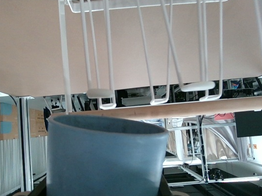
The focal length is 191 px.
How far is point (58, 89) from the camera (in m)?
0.780
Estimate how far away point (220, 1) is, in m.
0.267
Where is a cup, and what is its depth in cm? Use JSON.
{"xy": [106, 174], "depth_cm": 9.0}
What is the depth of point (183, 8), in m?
0.307
